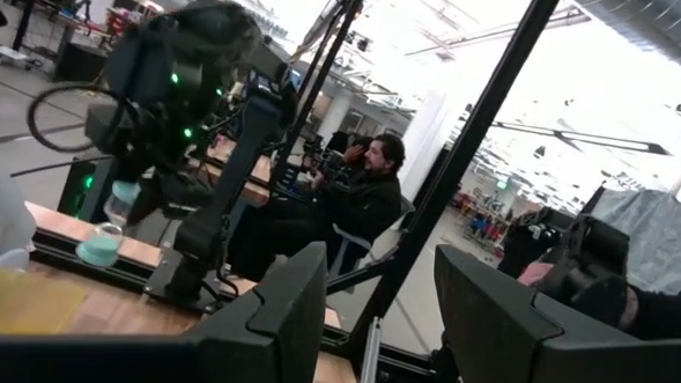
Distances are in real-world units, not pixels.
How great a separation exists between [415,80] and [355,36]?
1.016m

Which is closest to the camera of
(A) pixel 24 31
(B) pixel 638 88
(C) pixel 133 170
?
(C) pixel 133 170

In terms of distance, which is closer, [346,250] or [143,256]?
[143,256]

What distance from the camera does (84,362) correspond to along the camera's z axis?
35 mm

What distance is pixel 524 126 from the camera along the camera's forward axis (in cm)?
479.5

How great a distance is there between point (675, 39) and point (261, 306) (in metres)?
3.369

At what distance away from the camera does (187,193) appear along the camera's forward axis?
0.445 meters

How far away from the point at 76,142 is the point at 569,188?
5441 millimetres

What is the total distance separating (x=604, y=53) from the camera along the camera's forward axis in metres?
3.164

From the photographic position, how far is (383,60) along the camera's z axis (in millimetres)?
5108

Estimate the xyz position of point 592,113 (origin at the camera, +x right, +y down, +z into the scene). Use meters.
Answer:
(2.792, -0.857, 4.091)

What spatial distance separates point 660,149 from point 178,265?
15.653 ft

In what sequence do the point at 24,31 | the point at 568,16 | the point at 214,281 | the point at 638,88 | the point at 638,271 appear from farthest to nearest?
1. the point at 24,31
2. the point at 638,88
3. the point at 568,16
4. the point at 638,271
5. the point at 214,281

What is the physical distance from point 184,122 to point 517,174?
506.9 cm

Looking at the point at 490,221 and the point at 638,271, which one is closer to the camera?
the point at 638,271

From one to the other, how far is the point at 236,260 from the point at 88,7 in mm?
4395

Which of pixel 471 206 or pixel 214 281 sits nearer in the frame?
pixel 214 281

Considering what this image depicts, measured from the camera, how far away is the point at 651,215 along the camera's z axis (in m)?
2.163

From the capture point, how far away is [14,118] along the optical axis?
3.359 meters

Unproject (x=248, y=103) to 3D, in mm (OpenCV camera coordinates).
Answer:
(-158, -150, 644)

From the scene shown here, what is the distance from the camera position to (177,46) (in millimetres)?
373

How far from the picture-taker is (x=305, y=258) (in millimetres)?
92

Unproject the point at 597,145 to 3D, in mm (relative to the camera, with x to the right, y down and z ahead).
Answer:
(2937, -528, 4218)
